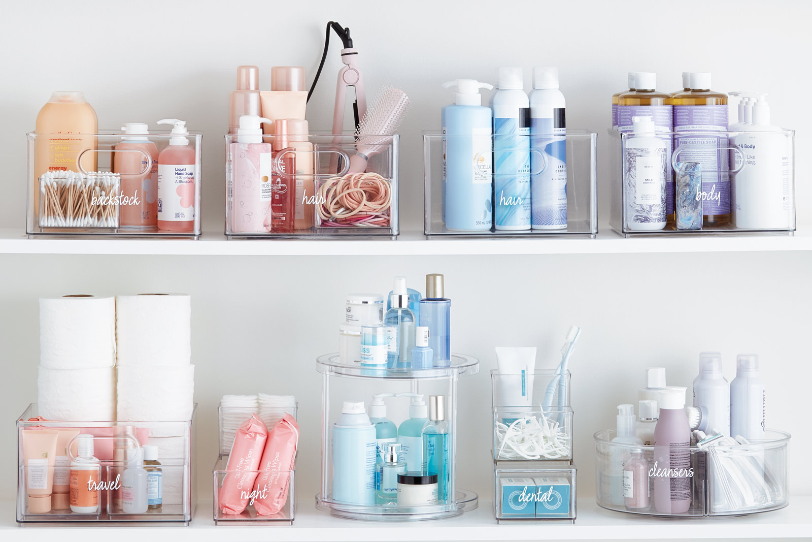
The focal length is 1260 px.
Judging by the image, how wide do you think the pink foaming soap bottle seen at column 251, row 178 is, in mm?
58 mm.
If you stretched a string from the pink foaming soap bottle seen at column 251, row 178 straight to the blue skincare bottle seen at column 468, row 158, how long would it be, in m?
0.31 m.
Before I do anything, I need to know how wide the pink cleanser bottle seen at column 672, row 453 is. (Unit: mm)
50 mm.
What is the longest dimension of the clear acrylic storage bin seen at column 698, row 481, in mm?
280 mm.
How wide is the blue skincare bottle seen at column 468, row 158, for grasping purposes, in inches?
3 in.
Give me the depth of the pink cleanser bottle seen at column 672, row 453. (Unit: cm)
182 cm.
